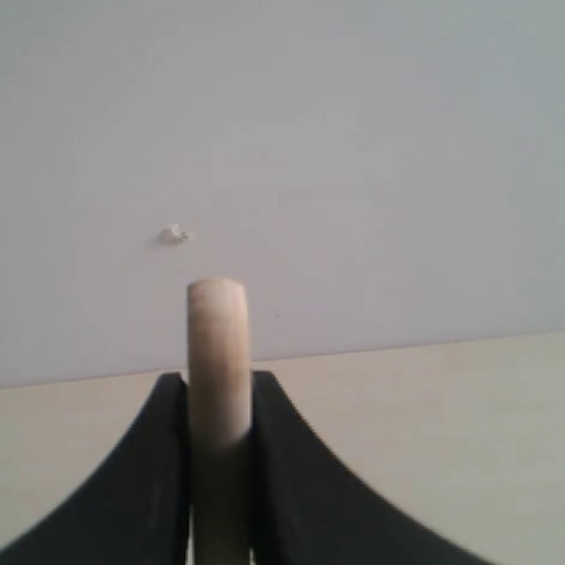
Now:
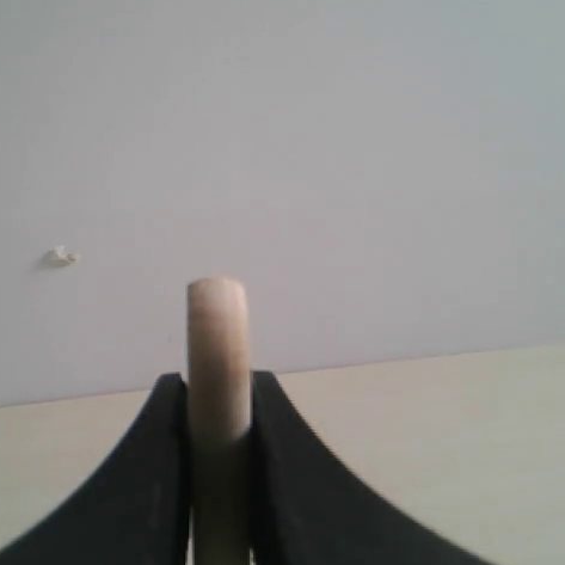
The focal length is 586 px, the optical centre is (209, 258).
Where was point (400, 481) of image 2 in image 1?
[523, 456]
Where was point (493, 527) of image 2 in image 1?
out of view
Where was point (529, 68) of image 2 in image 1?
out of view
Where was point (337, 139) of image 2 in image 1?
[451, 107]
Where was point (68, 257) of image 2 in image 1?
[182, 235]
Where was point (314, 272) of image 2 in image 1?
[425, 246]
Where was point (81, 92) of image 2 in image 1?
[195, 75]
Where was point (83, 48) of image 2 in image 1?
[196, 32]
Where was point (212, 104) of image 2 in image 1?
[321, 79]
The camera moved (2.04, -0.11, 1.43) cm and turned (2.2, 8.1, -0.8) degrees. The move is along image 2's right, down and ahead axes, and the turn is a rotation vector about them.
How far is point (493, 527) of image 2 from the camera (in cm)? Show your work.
Same point in image 1: out of view, so can't triangulate
Estimated depth ≈ 35.9 cm
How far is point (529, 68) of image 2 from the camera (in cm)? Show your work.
Same point in image 1: out of view, so can't triangulate
Estimated depth ≈ 48.2 cm
